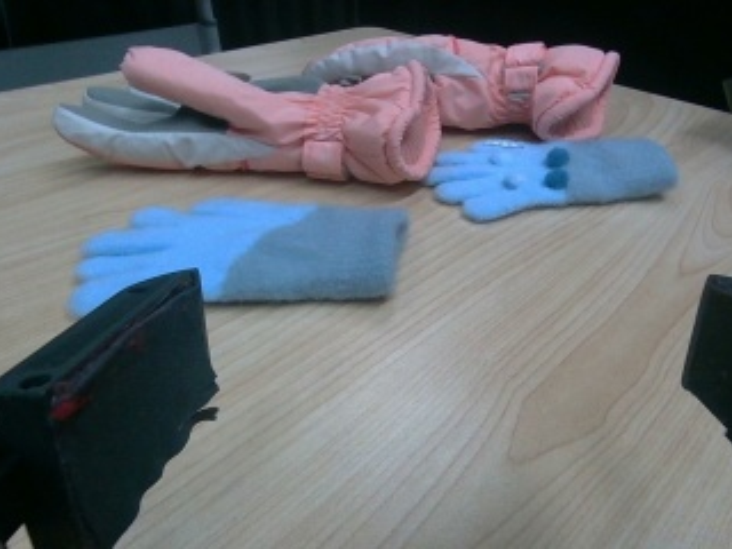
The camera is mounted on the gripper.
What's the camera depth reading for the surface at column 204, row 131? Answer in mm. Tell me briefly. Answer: It's about 271 millimeters away.
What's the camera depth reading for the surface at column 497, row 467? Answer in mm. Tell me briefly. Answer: It's about 138 millimeters away.
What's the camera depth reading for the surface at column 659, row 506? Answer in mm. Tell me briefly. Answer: It's about 126 millimeters away.
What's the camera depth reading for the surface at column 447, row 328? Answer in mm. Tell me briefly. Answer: It's about 184 millimeters away.
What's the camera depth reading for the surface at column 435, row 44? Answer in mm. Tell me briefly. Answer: It's about 308 millimeters away.
